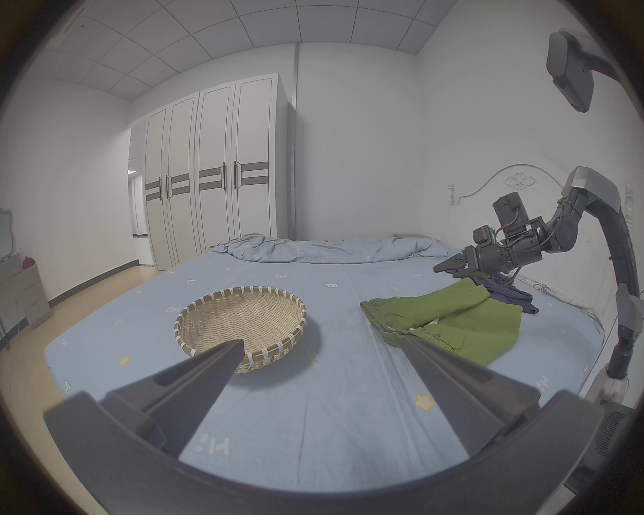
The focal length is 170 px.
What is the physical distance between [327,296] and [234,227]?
120.8cm

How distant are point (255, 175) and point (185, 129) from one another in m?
0.93

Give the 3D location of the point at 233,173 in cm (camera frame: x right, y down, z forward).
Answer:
(-74.9, -69.8, 127.1)

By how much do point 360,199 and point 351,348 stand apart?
67.95 inches

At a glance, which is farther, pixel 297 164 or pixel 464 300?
pixel 297 164

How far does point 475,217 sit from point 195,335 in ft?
5.42

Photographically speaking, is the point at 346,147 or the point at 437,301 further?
the point at 346,147

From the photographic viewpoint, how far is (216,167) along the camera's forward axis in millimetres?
1249

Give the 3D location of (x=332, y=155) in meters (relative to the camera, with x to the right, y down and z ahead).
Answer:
(0.097, -1.089, 1.696)

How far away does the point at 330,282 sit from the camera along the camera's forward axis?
677 millimetres

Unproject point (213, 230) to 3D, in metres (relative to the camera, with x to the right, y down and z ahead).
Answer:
(-0.997, -0.238, 1.411)

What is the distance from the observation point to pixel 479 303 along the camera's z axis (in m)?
0.46

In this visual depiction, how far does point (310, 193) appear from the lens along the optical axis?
180.7cm

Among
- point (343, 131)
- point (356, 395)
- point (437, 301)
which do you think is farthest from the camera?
point (343, 131)

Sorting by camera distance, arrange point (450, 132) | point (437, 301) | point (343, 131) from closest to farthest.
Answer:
point (437, 301), point (450, 132), point (343, 131)

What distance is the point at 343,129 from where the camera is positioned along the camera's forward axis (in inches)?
63.47

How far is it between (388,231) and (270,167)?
4.600ft

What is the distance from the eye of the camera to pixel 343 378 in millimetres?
274

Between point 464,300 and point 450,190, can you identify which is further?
point 450,190

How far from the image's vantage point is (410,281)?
26.73 inches

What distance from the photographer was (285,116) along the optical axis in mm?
1427

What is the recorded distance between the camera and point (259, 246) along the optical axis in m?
1.03

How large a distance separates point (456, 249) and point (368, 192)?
1.07 meters
